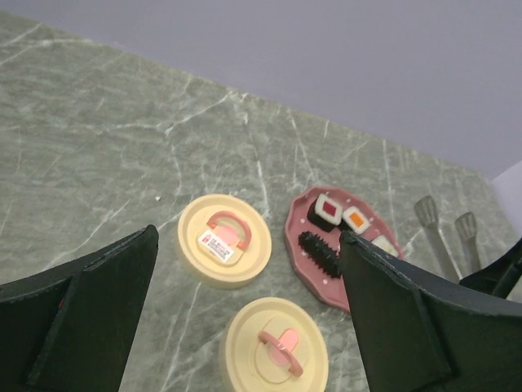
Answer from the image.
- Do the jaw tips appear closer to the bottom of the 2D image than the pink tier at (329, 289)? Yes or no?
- No.
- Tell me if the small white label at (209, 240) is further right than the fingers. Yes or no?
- No
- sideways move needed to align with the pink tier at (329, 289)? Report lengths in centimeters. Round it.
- 9 cm to the right or so.
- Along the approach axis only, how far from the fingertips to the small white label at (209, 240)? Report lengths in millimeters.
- Estimated 110 mm.
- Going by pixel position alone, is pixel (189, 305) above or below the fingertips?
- Pixel (189, 305) appears below the fingertips in the frame.
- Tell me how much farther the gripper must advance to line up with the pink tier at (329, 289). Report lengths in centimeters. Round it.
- 9 cm along the approach axis.
